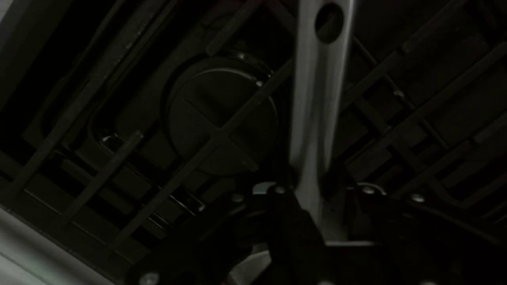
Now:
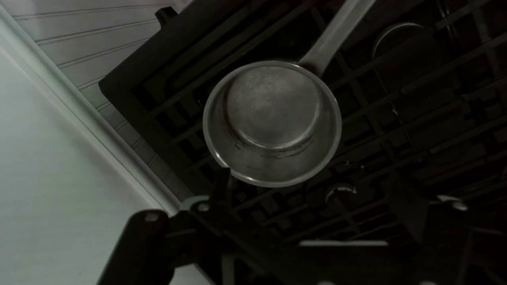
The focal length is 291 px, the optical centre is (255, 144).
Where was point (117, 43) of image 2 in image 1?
hidden
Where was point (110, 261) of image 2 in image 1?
on the gripper
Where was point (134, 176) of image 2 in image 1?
[36, 274]
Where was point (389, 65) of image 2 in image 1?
[371, 20]
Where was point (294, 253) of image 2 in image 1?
on the gripper
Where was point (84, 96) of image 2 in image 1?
out of view
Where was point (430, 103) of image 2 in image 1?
[450, 66]
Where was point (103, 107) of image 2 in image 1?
out of view
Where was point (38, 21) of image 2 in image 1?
out of view
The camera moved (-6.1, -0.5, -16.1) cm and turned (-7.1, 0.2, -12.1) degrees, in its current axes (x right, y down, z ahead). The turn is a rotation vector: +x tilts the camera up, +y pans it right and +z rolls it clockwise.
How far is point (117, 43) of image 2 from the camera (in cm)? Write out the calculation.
In image 1: hidden, so can't triangulate
Depth by eye ≈ 62.8 cm
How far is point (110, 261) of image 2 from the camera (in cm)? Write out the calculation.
In image 1: it moves with the camera, so can't triangulate
Depth by eye ≈ 8.6 cm
